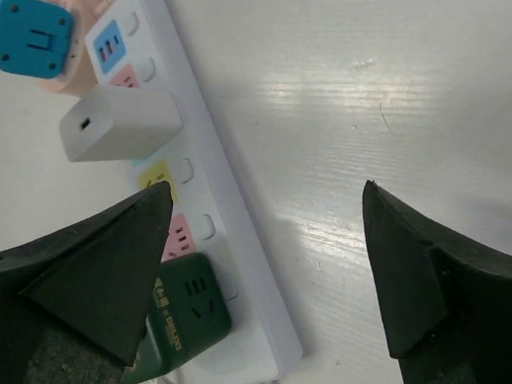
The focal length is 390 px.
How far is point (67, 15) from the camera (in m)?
0.329
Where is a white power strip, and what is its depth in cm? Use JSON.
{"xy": [146, 58], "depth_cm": 28.6}
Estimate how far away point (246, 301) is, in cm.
24.2
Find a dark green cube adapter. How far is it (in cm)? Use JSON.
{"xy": [188, 320], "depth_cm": 22.3}
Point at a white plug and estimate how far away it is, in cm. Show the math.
Position in the image: (118, 122)
Endpoints: (59, 124), (181, 119)
Apparent span = sqrt((181 - 59)^2 + (124 - 119)^2) = 122 px
Actual span: about 7.7 cm
Depth = focal length * actual span / apparent span = 390 * 7.7 / 122 = 24.6 cm
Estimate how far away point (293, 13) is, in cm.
25.6
